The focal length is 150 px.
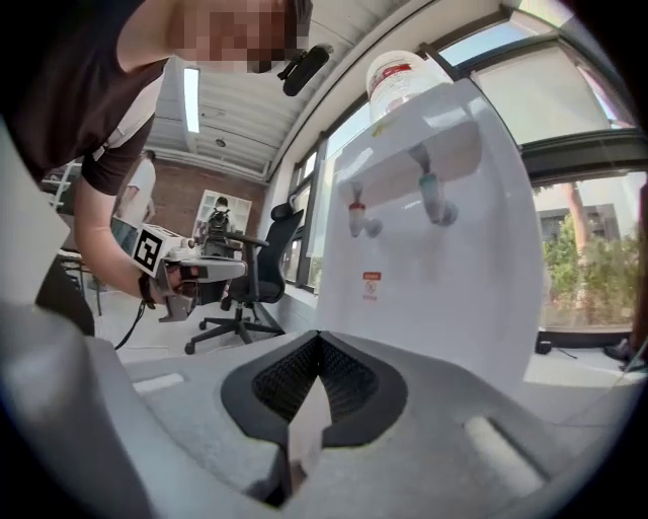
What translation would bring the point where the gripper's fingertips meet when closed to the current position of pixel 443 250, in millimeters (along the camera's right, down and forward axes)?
(140, -58, 36)

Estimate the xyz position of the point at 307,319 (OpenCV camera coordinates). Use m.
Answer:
(-0.093, 0.396, 0.897)

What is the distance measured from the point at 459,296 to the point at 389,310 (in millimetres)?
89

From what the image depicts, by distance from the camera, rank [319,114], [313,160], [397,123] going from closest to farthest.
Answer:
[397,123] < [319,114] < [313,160]

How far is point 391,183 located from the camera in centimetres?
19.2

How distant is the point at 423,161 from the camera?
0.147 m

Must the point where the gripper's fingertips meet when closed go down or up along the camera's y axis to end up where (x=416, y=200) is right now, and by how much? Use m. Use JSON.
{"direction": "up", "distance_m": 0.125}

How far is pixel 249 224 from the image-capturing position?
315.3 centimetres

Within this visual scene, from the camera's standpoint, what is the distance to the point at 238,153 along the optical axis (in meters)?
2.455

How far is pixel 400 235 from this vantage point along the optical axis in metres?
0.193

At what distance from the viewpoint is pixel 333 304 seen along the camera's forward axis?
26.4 cm

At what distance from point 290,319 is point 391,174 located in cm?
115.8

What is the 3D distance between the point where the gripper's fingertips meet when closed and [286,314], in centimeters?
120.2

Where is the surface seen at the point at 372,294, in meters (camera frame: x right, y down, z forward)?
(0.073, 0.058, 0.216)

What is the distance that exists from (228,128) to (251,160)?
0.843 metres

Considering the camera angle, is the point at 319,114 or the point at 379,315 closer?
the point at 379,315

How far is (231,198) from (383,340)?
3728 mm

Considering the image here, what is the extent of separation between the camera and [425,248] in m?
0.161

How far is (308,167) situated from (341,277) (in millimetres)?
2431

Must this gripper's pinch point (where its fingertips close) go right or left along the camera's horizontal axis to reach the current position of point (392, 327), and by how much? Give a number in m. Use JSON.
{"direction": "right", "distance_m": 0.097}

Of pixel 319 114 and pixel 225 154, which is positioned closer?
pixel 319 114

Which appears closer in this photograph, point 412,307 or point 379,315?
point 412,307

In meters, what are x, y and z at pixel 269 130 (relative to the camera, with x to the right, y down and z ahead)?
(-0.846, -2.018, 1.993)

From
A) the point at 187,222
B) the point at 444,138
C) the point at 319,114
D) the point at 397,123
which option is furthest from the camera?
the point at 187,222

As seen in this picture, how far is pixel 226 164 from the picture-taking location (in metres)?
2.627

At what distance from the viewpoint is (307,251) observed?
5.512 ft

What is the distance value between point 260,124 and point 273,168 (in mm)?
936
